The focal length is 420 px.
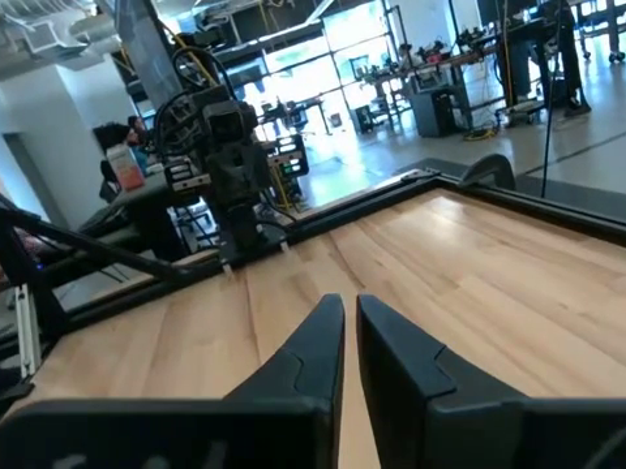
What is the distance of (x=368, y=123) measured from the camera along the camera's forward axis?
522.8cm

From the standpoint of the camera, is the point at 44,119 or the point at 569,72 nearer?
the point at 569,72

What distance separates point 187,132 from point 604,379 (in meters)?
0.533

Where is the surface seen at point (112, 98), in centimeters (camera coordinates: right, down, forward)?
(-246.0, -167.7, 520.9)

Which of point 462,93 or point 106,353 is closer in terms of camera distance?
point 106,353

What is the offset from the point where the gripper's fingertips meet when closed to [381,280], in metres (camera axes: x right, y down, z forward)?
(0.075, 0.039, 0.424)

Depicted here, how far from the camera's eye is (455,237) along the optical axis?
22.63 inches

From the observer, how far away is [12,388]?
1.900 feet

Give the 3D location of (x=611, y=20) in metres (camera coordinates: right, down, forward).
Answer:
(3.278, -2.359, 4.609)

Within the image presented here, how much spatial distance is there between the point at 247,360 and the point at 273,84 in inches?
192.86

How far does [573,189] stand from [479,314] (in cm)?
265.2

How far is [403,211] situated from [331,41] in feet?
15.752

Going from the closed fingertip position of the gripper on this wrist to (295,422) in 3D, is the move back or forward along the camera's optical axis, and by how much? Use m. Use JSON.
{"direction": "back", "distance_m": 0.074}

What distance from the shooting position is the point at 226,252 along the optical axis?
767 mm

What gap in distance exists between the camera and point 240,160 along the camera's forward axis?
1.821 feet

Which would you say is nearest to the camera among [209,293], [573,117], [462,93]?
[209,293]

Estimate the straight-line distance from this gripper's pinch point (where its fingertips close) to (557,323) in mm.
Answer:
322

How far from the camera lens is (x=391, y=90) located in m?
4.916

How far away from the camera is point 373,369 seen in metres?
0.092

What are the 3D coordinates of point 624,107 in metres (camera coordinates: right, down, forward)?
(2.730, -1.116, 3.673)

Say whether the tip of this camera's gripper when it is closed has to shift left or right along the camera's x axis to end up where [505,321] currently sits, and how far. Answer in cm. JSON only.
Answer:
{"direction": "right", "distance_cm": 16.4}

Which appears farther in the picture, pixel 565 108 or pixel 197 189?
pixel 565 108

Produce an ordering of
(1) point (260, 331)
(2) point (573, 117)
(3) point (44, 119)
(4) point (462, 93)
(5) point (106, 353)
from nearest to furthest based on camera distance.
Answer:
(1) point (260, 331), (5) point (106, 353), (2) point (573, 117), (4) point (462, 93), (3) point (44, 119)

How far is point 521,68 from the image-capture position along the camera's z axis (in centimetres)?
417.3

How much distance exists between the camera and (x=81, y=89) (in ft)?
16.709

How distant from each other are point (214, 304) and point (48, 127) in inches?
214.73

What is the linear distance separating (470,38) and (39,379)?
4718 mm
